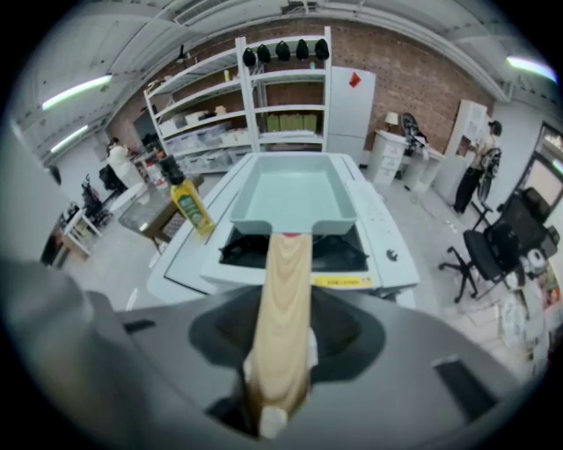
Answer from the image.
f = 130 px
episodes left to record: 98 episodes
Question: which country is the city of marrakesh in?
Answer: morocco

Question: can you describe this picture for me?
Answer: it's a fisheye view of a workshop-like room with a gripper holding a pale green pan over a white appliance, a yellow bottle nearby, and shelves, a brick wall and people in the background.

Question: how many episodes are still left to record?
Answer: there are 98 episodes left to record.

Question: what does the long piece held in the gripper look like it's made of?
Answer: it looks like it's made of light wood with a visible grain.

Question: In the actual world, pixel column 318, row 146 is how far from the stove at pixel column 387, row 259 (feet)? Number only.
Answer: 8.0

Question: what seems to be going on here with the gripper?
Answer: it seems to be holding a pale green pan-like container by its handle, either lifting it or setting it down.

